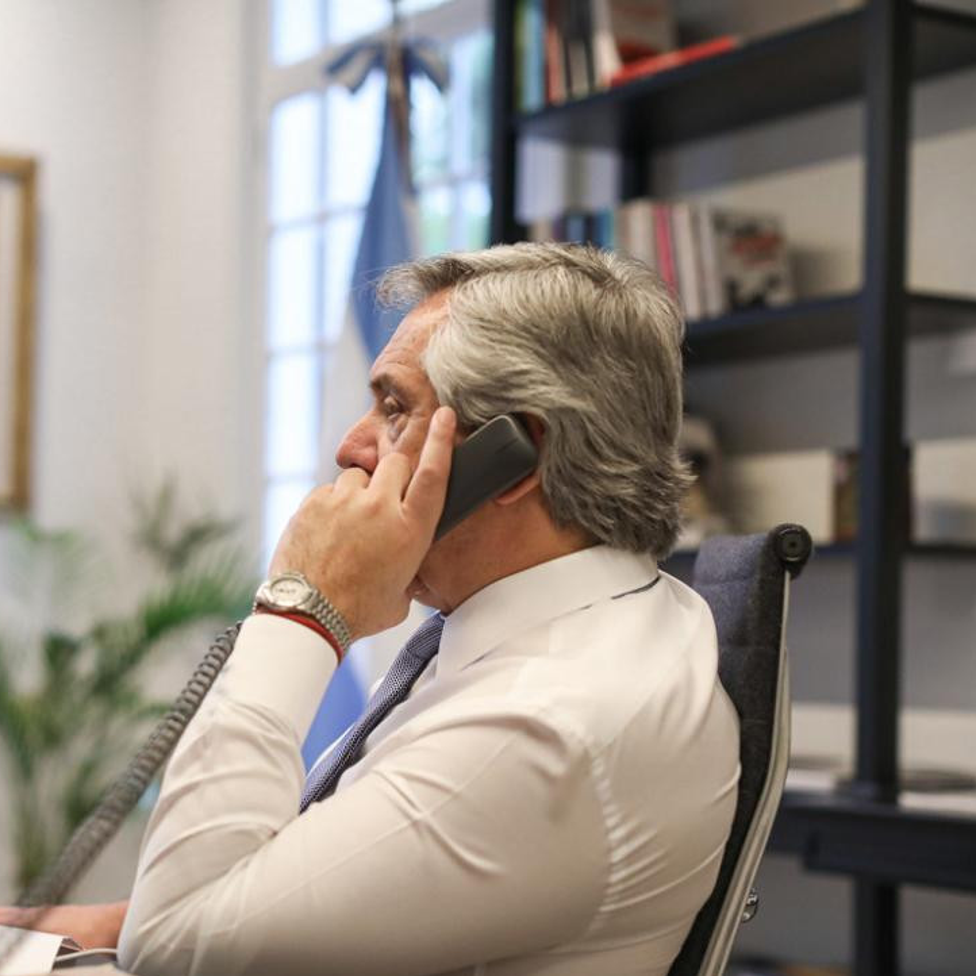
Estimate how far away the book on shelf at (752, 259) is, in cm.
325.4
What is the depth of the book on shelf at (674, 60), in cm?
331.6
